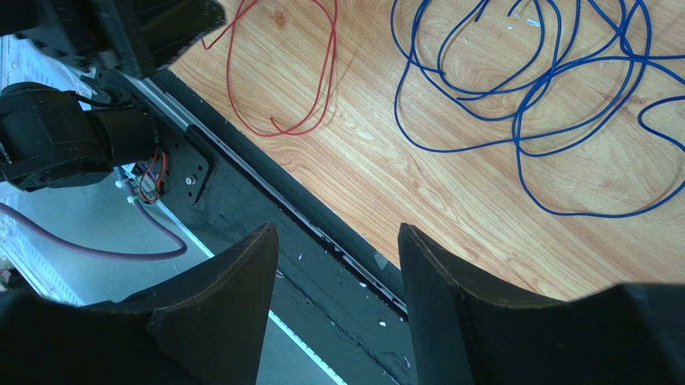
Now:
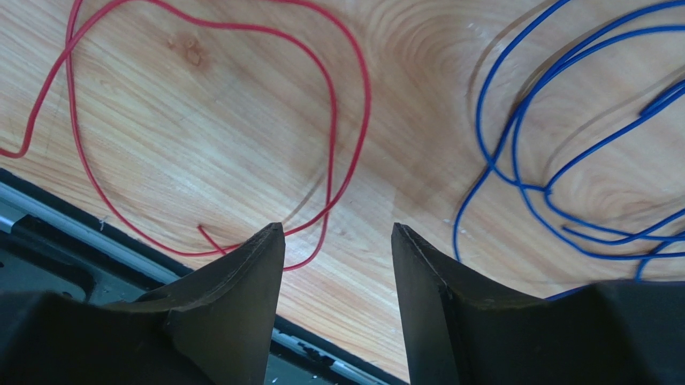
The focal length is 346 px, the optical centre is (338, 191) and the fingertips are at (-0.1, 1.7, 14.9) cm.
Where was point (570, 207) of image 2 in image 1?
[458, 83]
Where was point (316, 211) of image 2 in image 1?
[326, 100]
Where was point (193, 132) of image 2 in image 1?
[275, 59]
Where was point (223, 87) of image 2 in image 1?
[290, 33]
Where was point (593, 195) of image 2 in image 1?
[468, 73]
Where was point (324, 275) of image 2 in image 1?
[331, 149]
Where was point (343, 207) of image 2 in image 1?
[340, 97]
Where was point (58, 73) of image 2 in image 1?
[226, 34]
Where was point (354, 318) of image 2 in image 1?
[349, 189]
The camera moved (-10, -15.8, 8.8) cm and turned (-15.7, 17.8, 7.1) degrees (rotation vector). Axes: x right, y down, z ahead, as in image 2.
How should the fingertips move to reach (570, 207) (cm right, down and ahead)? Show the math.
Same point in image 1: (458, 83)
Lens distortion: small
Without the rotation = (458, 83) rotated by (15.7, -17.8, -7.1) degrees = (333, -34)
Shift in y = -34 − 207 = -241 px
Pixels from centre = -34 − 191 = -225 px
Depth = (focal length × move down − pixels from centre × move ahead) / shift = (346 × (-15.8) − (-225) × 8.8) / (-241) = (-5466.8 − (-1980)) / (-241) = -3486.8 / (-241) = 14.5 cm
Right of the camera = (x − centre x) × depth / focal length = (570 − 338) × 14.5 / 346 = 9.7 cm
Down from the camera = (y − centre y) × depth / focal length = (207 − 191) × 14.5 / 346 = 0.7 cm
Offset = (right, down, depth) − fingertips = (9.7, 0.7, 14.5) − (-0.1, 1.7, 14.9) = (9.8, -1.0, -0.4) cm
Between the fingers? no
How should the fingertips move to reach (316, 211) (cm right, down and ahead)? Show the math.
Same point in image 1: (326, 100)
Lens distortion: small
Without the rotation = (326, 100) rotated by (15.7, -17.8, -7.1) degrees = (183, -14)
Shift in y = -14 − 211 = -225 px
Pixels from centre = -14 − 191 = -205 px
Depth = (focal length × move down − pixels from centre × move ahead) / shift = (346 × (-15.8) − (-205) × 8.8) / (-225) = (-5466.8 − (-1804)) / (-225) = -3662.8 / (-225) = 16.3 cm
Right of the camera = (x − centre x) × depth / focal length = (316 − 338) × 16.3 / 346 = -1.0 cm
Down from the camera = (y − centre y) × depth / focal length = (211 − 191) × 16.3 / 346 = 0.9 cm
Offset = (right, down, depth) − fingertips = (-1.0, 0.9, 16.3) − (-0.1, 1.7, 14.9) = (-0.9, -0.8, 1.4) cm
Between the fingers? maybe
